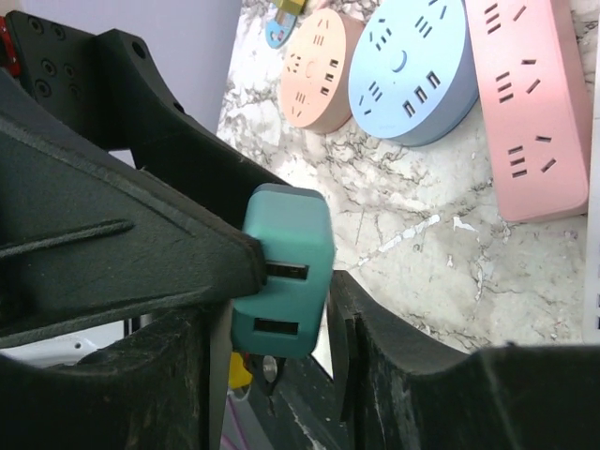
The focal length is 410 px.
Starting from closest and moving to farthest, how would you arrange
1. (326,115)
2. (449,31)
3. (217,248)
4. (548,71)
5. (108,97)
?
1. (217,248)
2. (108,97)
3. (548,71)
4. (449,31)
5. (326,115)

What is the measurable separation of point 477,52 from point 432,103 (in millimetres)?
37

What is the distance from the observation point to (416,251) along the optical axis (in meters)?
0.295

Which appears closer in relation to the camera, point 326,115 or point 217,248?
point 217,248

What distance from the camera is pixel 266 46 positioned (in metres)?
0.524

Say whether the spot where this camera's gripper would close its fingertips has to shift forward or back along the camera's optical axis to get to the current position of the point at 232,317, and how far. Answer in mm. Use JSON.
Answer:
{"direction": "back", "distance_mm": 33}

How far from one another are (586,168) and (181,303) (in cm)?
18.2

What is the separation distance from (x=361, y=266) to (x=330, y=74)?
0.548ft

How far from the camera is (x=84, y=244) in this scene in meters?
0.107

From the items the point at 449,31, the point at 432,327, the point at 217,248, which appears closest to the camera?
the point at 217,248

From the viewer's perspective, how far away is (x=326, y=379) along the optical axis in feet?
1.221

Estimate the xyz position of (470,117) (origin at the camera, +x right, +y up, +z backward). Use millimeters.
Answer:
(111, 70, -264)

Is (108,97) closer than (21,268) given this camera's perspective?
No

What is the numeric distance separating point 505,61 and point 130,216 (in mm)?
209

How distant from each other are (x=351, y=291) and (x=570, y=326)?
15.5 centimetres

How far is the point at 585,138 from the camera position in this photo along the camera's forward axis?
0.604ft

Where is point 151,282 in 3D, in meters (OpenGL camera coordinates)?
(-0.039, -0.015, -0.106)

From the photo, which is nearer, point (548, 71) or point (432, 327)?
point (548, 71)

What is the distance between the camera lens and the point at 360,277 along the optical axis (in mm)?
344

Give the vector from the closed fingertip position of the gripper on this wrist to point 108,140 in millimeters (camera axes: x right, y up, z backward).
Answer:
(-73, 55, -20)

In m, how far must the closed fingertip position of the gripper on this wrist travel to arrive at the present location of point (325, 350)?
0.248

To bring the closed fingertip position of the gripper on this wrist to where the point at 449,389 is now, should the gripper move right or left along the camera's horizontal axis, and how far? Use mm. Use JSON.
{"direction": "right", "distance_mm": 23}

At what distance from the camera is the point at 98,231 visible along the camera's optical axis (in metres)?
0.104

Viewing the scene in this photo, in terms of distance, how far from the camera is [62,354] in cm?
39.8

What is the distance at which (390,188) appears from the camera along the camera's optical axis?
12.64 inches

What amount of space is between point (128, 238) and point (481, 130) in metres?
0.229

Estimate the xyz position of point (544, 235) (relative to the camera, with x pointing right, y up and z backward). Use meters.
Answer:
(0.133, -0.006, -0.219)
